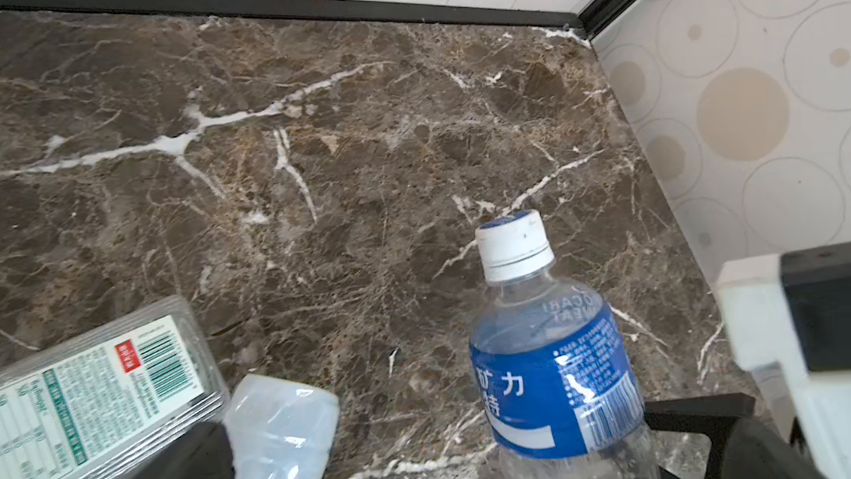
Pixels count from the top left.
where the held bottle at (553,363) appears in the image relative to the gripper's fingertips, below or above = above
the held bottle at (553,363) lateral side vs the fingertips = right
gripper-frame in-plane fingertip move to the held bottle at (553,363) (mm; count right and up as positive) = (31, -61)
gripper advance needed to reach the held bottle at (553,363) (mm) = 78
